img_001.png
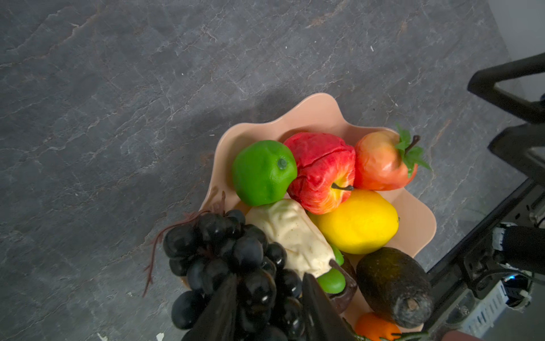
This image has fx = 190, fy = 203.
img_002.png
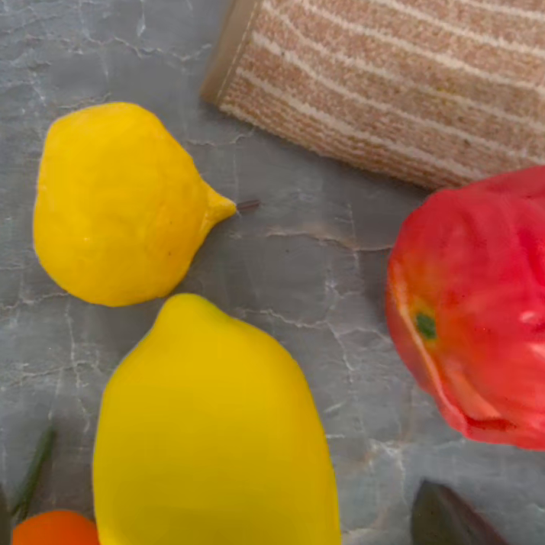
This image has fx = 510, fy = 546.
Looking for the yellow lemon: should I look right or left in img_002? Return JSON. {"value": "left"}
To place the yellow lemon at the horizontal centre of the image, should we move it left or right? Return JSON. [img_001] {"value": "left"}
